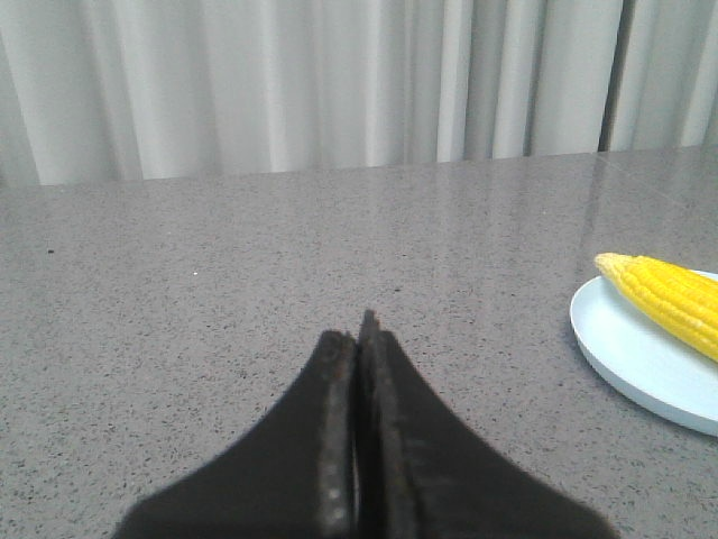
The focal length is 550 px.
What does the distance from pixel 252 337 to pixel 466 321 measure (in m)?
0.17

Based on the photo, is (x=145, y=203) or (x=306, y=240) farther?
(x=145, y=203)

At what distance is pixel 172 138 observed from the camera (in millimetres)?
731

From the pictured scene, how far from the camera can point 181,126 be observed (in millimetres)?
730

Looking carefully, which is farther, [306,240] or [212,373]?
[306,240]

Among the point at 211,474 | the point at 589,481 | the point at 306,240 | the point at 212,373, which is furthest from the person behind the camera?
the point at 306,240

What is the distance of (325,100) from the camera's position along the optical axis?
75.3cm

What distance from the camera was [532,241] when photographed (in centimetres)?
55.5

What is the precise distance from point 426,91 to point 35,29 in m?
0.49

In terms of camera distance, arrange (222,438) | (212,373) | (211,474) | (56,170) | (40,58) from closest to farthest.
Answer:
(211,474), (222,438), (212,373), (40,58), (56,170)

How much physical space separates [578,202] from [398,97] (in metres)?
0.28

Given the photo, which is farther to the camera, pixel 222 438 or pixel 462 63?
pixel 462 63

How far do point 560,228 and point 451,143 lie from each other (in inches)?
9.82

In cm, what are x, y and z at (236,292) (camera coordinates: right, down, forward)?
(-10.8, 4.2, 48.1)

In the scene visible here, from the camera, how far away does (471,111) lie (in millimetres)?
782

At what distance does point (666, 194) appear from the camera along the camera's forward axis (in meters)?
0.66

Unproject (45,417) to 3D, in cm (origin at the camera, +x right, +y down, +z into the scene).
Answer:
(-19.9, 10.9, 35.1)

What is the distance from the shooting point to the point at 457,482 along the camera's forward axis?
6.6 cm

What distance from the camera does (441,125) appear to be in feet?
2.54

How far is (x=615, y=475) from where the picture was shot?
0.30 meters

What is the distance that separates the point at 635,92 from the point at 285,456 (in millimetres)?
863

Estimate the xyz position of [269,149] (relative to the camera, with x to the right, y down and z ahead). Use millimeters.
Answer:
(-123, -130, 754)

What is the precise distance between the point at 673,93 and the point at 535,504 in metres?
0.90
